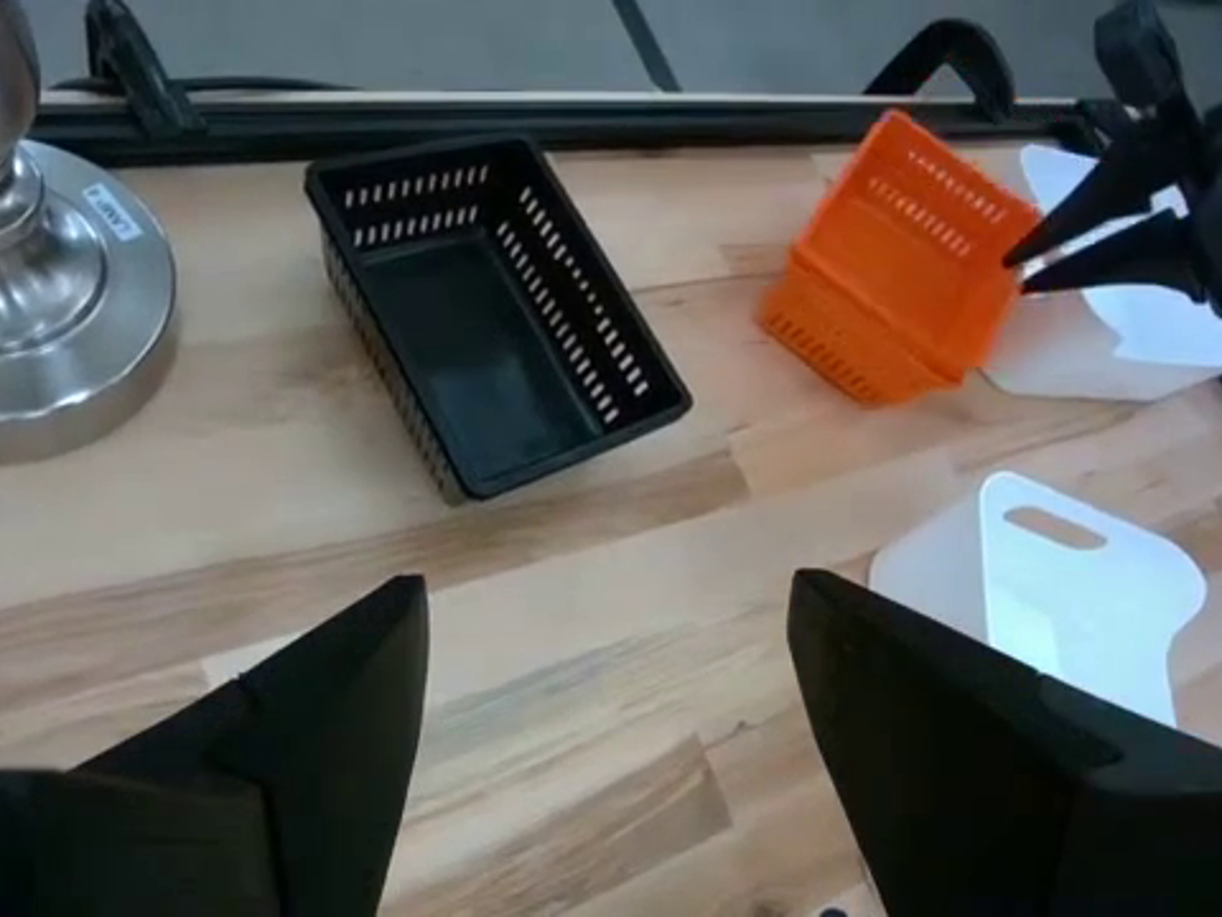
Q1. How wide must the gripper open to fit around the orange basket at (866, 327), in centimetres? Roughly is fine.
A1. 13 centimetres

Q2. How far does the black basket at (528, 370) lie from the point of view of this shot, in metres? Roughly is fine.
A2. 0.40 metres

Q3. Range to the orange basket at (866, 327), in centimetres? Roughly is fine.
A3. 43 centimetres

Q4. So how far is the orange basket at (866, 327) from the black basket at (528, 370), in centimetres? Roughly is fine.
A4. 18 centimetres

